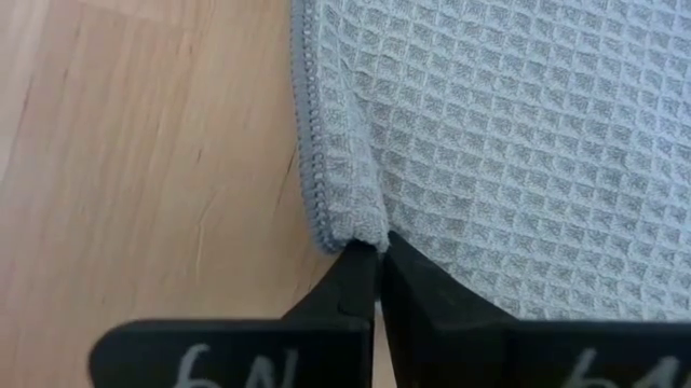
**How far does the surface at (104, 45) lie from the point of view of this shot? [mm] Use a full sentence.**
Looking through the camera, the surface at (104, 45) is about 100 mm away.

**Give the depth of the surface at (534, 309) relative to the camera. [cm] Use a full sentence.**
In this image, the depth of the surface at (534, 309) is roughly 11.3 cm.

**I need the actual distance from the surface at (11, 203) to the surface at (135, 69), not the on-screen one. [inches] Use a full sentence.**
The vector from the surface at (11, 203) to the surface at (135, 69) has a length of 2.0 in.

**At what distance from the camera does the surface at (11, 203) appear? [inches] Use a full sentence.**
Along the camera's viewing axis, the surface at (11, 203) is 3.9 in out.

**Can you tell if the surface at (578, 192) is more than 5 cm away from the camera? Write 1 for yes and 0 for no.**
1

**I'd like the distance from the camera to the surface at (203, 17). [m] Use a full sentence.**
In this image, the depth of the surface at (203, 17) is roughly 0.102 m.

